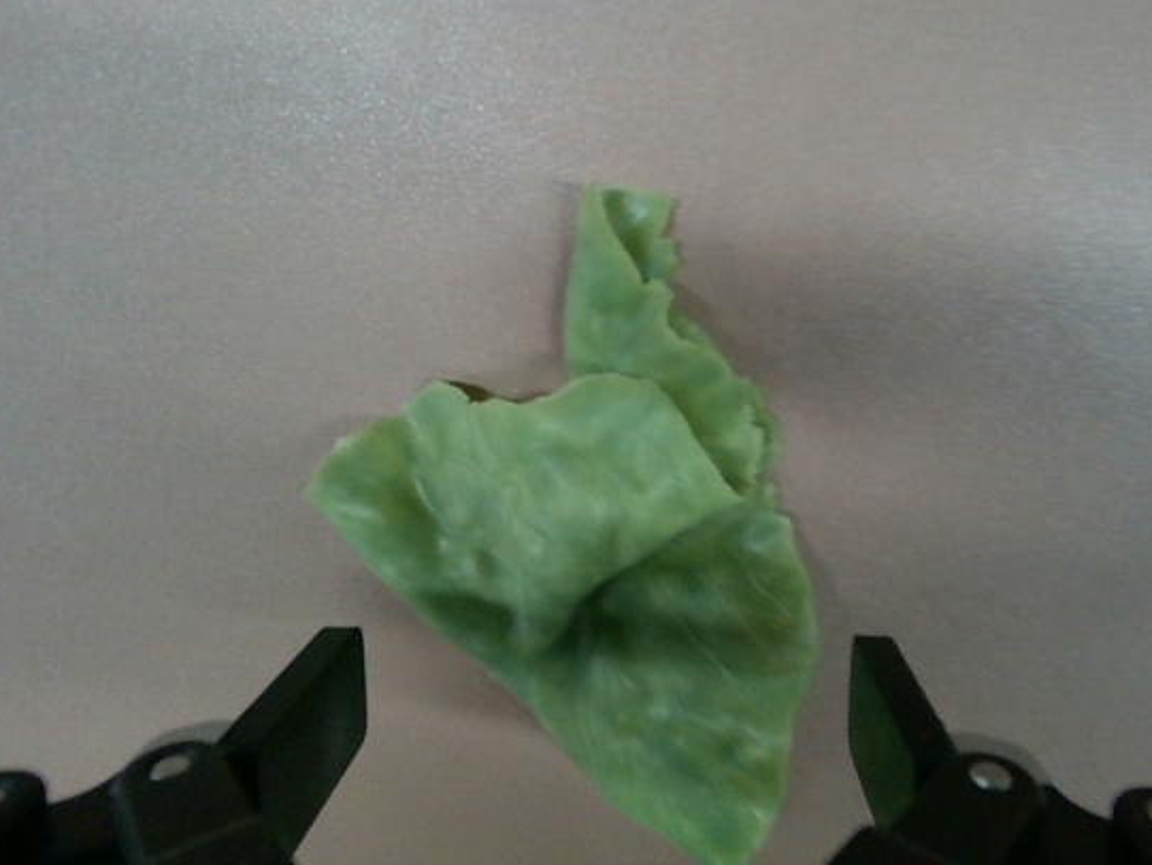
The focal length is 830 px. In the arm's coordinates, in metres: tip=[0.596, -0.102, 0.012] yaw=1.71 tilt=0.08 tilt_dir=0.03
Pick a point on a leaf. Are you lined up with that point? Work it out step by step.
Leaf: pixel (612, 578)
Going straight down, the gripper lands at: (610, 661)
Error right in the image ≈ 0.001 m
Error up in the image ≈ 0.018 m
Image right, in the arm's axes = (cos(yaw), sin(yaw)) = (cos(1.71), sin(1.71)) = (-0.139, 0.990)
Image up, in the arm's axes = (-sin(yaw), cos(yaw)) = (-0.990, -0.139)
Move = error right × image right + error up × image up = 0.001 × (-0.139, 0.990) + 0.018 × (-0.990, -0.139) = (-0.018, -0.002) m
New position = tip + move = (0.596, -0.102) + (-0.018, -0.002) = (0.578, -0.104) m
Distance to move = √((-0.018)² + (-0.002)²) = 0.018 m
Lined up (within 0.02 m)? 0.018 < 0.02, so yes
